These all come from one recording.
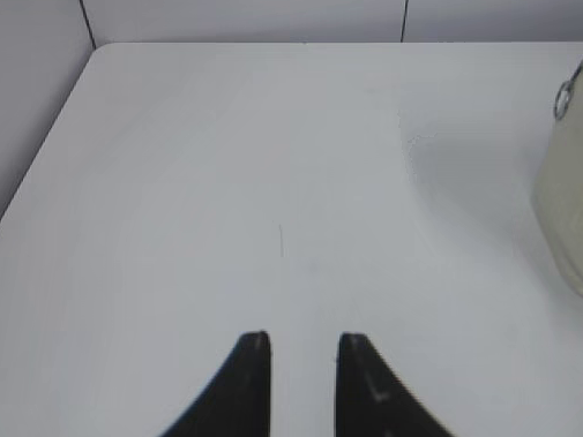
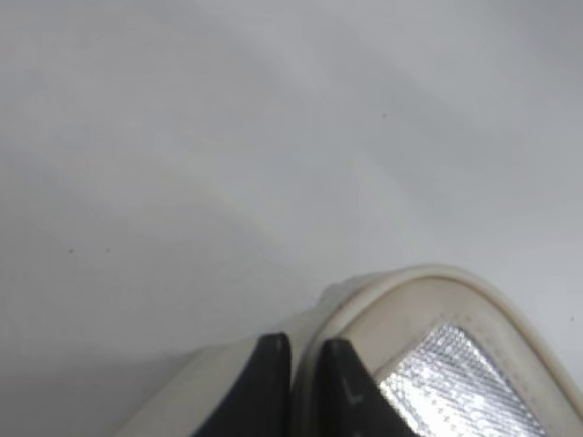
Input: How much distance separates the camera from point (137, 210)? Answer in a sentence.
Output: That's 0.241m.
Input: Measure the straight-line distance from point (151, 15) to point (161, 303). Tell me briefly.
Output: Approximately 0.135m.
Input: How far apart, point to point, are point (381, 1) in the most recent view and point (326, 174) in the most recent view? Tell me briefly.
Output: Best guess: 0.118m.
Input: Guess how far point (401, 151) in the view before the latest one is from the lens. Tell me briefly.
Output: Approximately 0.538m.
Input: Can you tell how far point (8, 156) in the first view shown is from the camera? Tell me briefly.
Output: Maybe 0.528m.
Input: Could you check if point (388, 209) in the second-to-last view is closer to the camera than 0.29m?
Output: Nope.
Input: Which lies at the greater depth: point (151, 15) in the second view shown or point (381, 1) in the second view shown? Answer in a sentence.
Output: Point (381, 1) in the second view shown is farther.
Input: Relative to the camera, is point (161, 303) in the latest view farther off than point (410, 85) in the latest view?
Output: Nope.
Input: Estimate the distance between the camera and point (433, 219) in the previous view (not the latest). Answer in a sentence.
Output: Its depth is about 0.477m.
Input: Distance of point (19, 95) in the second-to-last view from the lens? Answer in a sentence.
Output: I'd say 0.546m.
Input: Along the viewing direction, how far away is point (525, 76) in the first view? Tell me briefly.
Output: Maybe 0.622m.
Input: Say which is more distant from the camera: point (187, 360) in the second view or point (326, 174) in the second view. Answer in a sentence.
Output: Point (326, 174) in the second view is the farther one.
